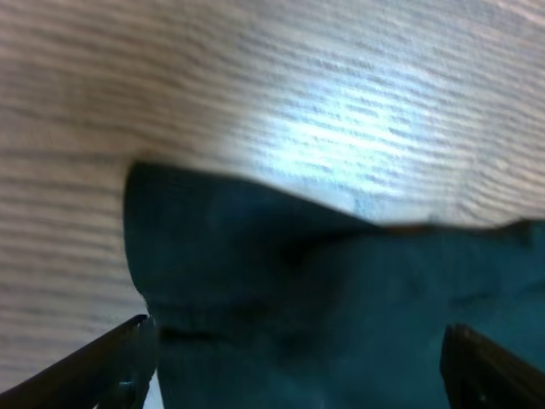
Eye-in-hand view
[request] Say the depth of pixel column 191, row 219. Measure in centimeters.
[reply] It's roughly 14.8 centimeters from the lens.
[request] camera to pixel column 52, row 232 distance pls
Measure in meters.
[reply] I'd say 0.145 meters.
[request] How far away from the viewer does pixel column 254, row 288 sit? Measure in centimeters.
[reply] It's 15.6 centimeters away.
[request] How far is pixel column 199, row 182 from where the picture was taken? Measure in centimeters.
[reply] It's 14.7 centimeters away.
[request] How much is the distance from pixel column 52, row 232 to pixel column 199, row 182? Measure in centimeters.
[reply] Approximately 5.7 centimeters.
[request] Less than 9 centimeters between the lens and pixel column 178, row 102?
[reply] no
